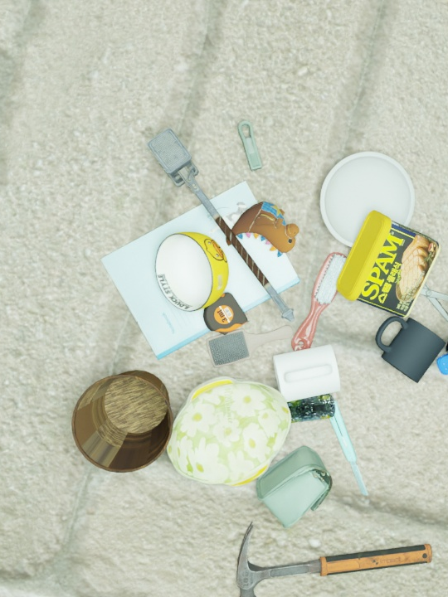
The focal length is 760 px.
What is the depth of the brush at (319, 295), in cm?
119.3
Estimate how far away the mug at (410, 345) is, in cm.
118.7
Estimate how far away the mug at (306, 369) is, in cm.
115.4
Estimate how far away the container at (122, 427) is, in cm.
109.5
